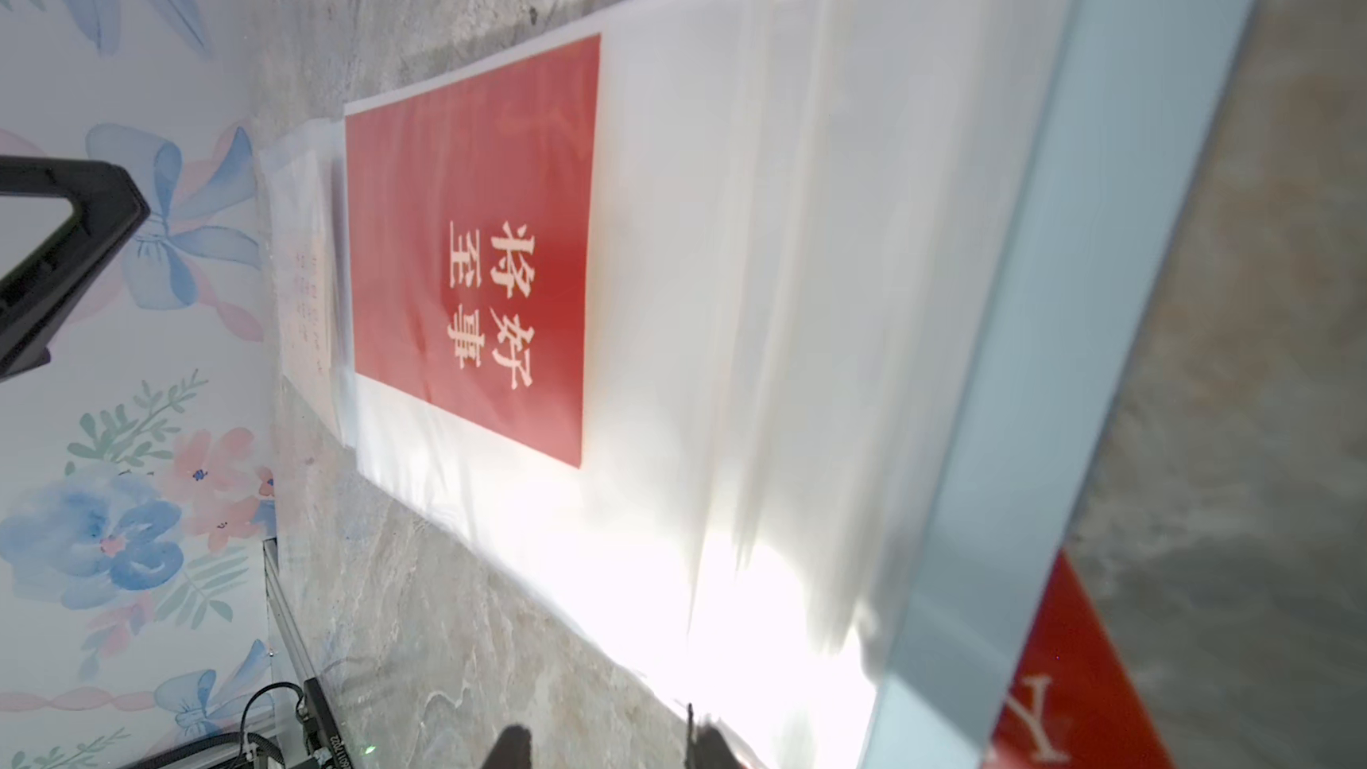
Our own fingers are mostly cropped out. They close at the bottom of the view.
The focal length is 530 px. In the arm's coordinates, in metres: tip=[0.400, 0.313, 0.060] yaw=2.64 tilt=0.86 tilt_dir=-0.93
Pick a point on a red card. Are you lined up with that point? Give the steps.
Red card: at (466, 160)
Going straight down, the gripper lands at: (744, 675)
Error right in the picture ≈ -0.093 m
Error up in the picture ≈ 0.121 m
Picture right, in the arm's axes = (cos(yaw), sin(yaw)) = (cos(2.64), sin(2.64)) = (-0.877, 0.481)
Picture up, in the arm's axes = (-sin(yaw), cos(yaw)) = (-0.481, -0.877)
Move = error right * picture right + error up * picture up = -0.093 * (-0.877, 0.481) + 0.121 * (-0.481, -0.877) = (0.023, -0.151) m
Target = tip + move = (0.400, 0.313) + (0.023, -0.151) = (0.423, 0.162) m
Length of the move = sqrt(0.023^2 + (-0.151)^2) = 0.153 m
Lined up (within 0.02 m)? 0.153 >= 0.02, so no
